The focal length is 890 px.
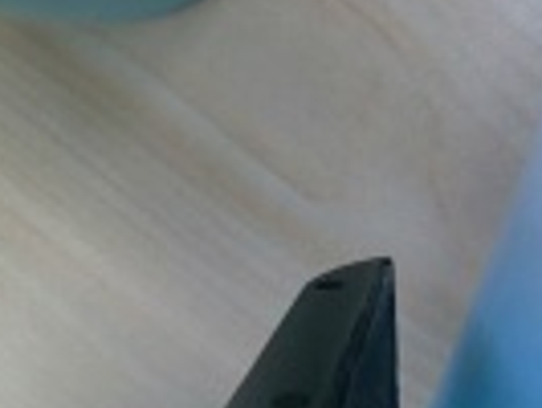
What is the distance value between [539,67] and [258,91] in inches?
1.83

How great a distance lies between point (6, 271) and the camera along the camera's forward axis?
175 mm

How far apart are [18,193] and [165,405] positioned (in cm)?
4.6

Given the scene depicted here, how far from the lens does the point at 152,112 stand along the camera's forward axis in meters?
0.16

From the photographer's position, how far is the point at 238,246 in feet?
0.50

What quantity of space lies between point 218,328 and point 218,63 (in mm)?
44

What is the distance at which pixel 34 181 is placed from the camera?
171 mm

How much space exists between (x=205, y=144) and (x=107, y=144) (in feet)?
0.06

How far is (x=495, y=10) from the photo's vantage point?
13.2 cm

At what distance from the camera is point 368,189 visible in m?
0.14

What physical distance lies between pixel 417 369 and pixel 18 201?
7.8 cm

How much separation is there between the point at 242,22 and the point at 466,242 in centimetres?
5.1

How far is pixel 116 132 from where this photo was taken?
16.3 centimetres

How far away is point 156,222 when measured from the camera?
0.16m

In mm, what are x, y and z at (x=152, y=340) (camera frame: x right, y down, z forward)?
(-19, 24, 161)

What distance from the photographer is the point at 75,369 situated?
0.553 feet

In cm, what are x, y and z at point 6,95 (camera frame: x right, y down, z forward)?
(-4.4, -1.8, 17.4)

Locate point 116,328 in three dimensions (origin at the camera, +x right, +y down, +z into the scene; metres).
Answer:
(-0.026, 0.022, 0.165)
